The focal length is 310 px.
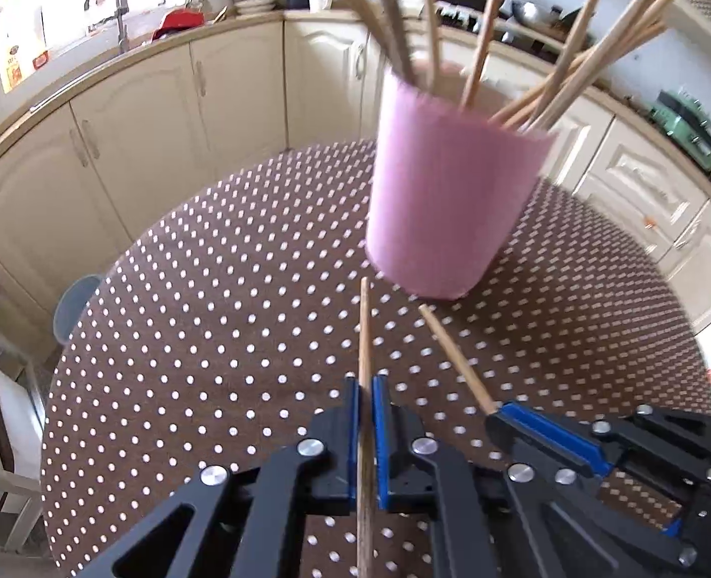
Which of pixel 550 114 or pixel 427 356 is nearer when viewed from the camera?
pixel 550 114

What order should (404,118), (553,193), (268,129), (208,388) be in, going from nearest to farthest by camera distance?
(404,118) → (208,388) → (553,193) → (268,129)

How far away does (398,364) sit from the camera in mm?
151

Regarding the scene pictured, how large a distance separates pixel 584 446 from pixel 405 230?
116 millimetres

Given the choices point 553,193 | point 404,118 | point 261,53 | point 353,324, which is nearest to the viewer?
point 404,118

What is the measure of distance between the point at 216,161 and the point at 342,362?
1227 millimetres

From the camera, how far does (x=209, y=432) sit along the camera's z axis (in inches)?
4.89

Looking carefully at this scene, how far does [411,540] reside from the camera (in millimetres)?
101

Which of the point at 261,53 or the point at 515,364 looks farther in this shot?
the point at 261,53

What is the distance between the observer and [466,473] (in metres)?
0.064

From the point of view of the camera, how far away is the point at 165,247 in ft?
0.620

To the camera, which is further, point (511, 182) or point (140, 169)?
point (140, 169)

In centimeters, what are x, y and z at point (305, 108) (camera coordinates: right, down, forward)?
(-21.9, -78.7, 118.1)

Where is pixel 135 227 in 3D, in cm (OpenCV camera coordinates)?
(-79.3, -23.5, 90.3)

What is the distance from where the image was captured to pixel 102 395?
12.5 cm

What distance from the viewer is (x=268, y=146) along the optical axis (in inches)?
50.89

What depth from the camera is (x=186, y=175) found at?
1001mm

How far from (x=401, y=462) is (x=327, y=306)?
0.106 meters

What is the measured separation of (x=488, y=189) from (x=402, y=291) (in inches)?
3.30

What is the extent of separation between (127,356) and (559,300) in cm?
27.9

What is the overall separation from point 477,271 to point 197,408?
0.163 m

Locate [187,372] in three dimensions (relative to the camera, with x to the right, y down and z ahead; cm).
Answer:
(-8.7, 4.2, 14.0)

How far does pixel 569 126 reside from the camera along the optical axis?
0.647 metres
